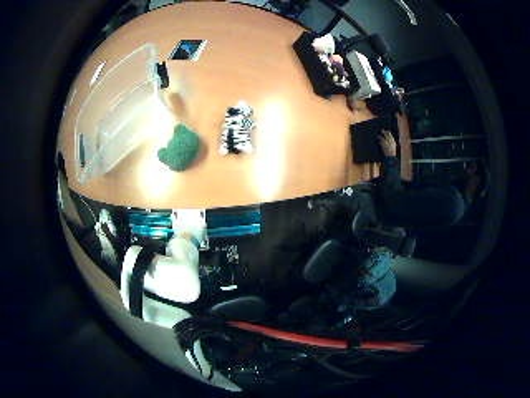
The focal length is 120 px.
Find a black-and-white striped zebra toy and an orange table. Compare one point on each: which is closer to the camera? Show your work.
Black-and-white striped zebra toy: at (237, 128), depth ~ 37.1 cm
Orange table: at (274, 158), depth ~ 51.2 cm
Comparison: 37.1 < 51.2
Closer to the camera: black-and-white striped zebra toy
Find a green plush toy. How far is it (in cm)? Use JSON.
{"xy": [179, 148], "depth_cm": 27.9}
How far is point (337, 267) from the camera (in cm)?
111.4
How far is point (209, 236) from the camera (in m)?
0.423
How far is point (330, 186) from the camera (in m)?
0.674
